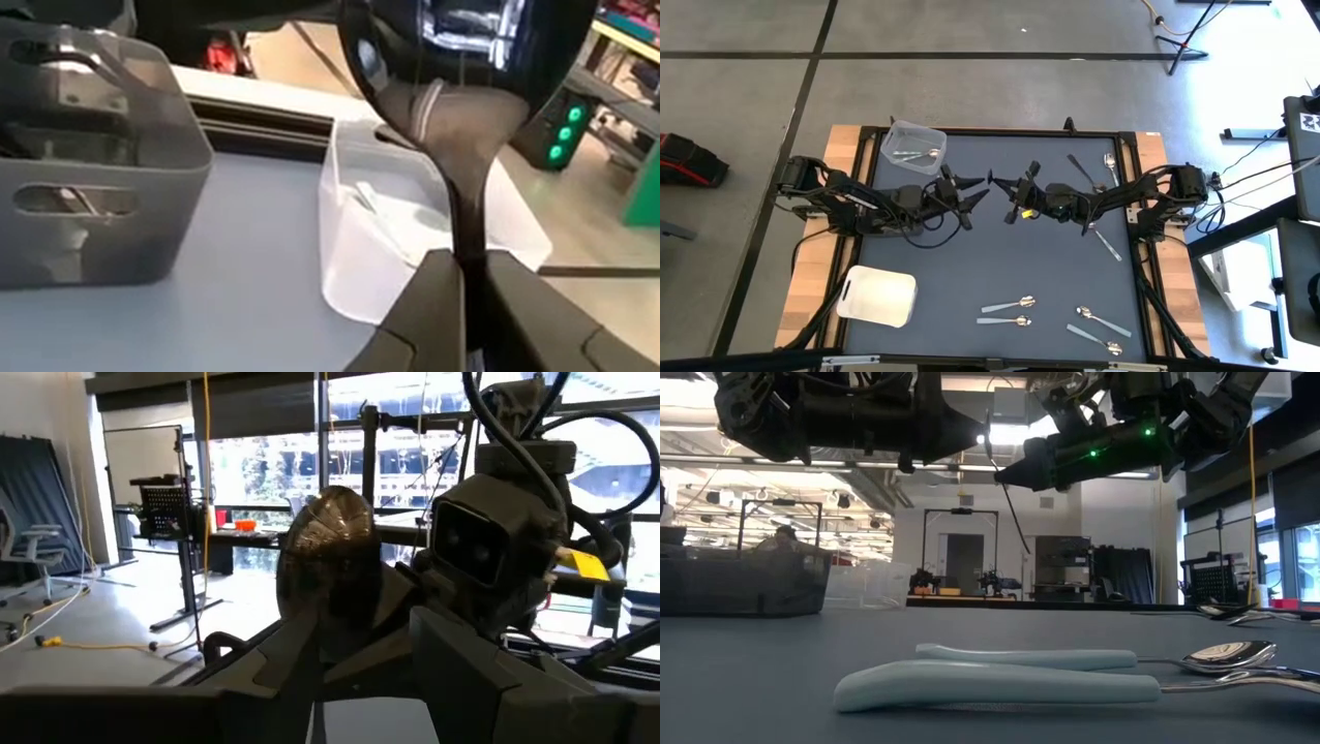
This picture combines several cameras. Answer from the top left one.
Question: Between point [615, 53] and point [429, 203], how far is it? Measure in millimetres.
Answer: 3517 millimetres

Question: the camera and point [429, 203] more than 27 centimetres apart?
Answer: yes

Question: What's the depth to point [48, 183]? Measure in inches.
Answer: 12.0 inches

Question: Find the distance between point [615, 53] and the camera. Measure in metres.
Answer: 3.561 metres

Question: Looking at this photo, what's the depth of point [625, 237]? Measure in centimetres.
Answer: 292.8 centimetres

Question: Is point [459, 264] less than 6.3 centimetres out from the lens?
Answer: no

